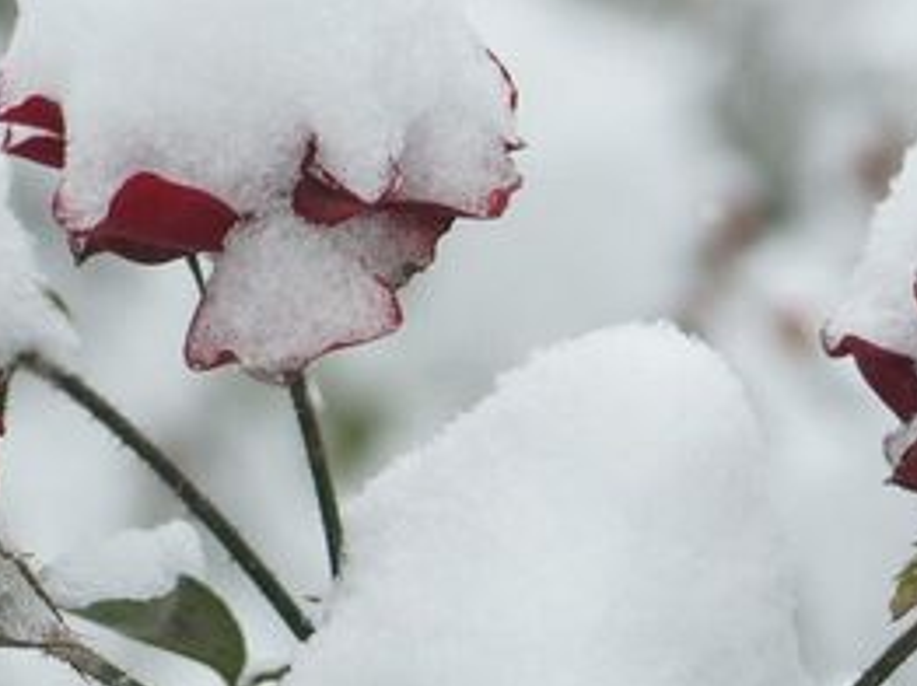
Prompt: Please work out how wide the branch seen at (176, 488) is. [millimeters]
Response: 4 millimeters

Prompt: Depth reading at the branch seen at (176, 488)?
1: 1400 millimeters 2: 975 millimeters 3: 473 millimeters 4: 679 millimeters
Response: 4: 679 millimeters

